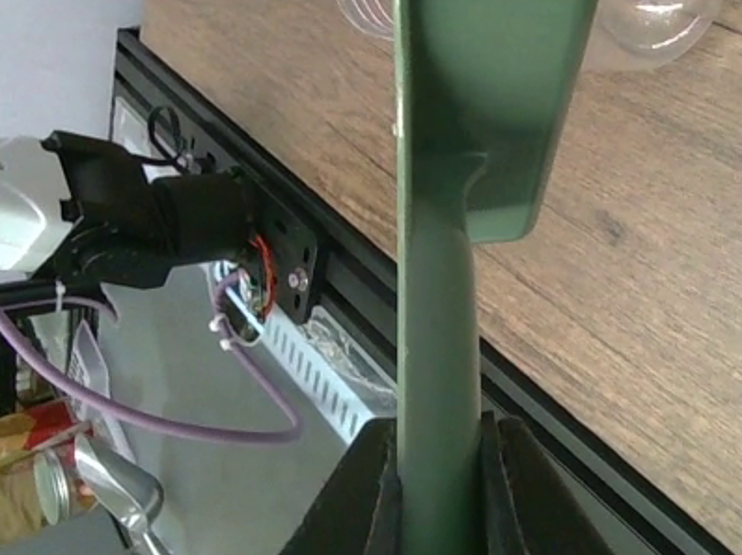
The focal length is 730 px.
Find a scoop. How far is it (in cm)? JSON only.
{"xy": [125, 487], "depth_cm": 70.5}
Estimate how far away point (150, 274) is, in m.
0.46
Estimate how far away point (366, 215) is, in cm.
43.0
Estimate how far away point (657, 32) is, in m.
0.28
